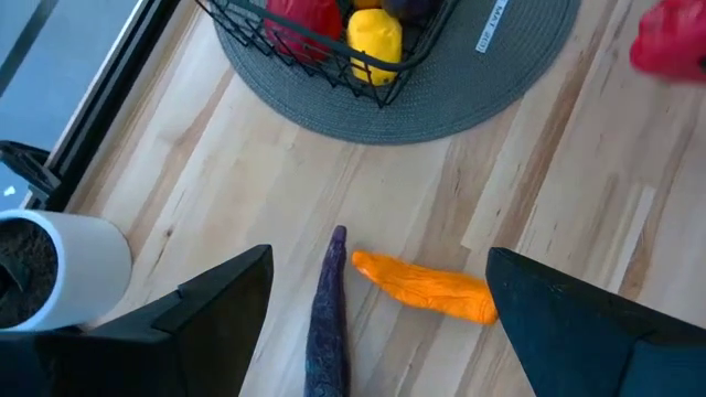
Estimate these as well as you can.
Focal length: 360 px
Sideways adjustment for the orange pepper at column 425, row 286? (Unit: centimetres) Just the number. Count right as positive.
4.5

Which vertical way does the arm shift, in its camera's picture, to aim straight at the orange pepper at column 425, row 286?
down

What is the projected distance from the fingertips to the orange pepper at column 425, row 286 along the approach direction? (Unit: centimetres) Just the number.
14.8

